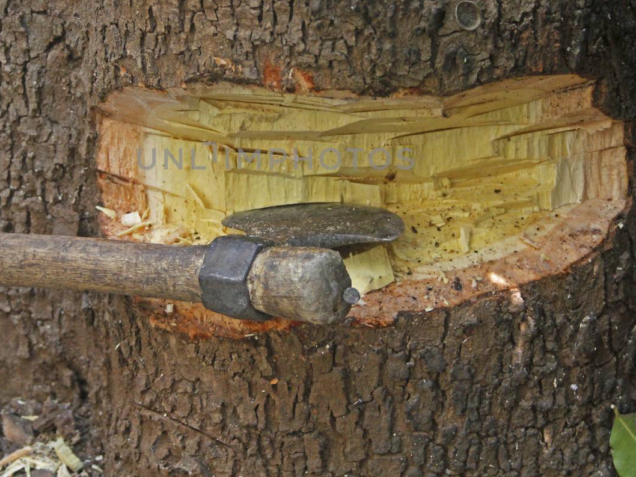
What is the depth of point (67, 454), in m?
2.182
